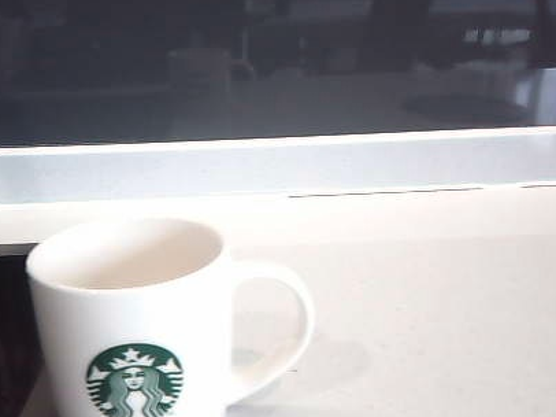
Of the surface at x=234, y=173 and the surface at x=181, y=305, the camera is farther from the surface at x=234, y=173.
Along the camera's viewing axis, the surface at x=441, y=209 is 56.2 cm out.
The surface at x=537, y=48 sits 62.7 cm from the camera.
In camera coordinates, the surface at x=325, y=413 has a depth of 29.8 cm.
